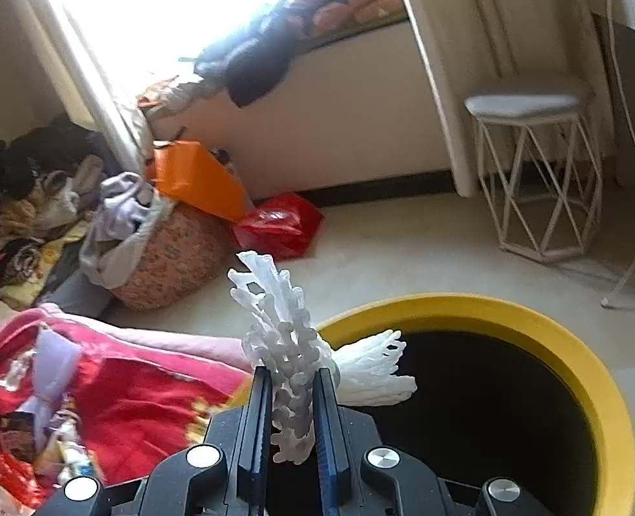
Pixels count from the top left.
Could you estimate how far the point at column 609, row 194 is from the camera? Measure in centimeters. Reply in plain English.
Roughly 102.7 cm from the viewpoint.
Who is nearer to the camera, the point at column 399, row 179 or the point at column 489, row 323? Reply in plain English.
The point at column 489, row 323, it seems.
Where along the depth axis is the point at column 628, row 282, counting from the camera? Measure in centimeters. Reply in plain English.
Close to 76.5 cm.
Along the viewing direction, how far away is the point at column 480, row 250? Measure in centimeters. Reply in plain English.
I'd estimate 110.4 cm.
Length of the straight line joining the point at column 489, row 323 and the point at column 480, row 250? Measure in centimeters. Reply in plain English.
Best guess: 92.4 cm.
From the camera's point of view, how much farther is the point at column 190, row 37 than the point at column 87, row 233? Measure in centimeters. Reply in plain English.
Around 22.8 cm, I think.
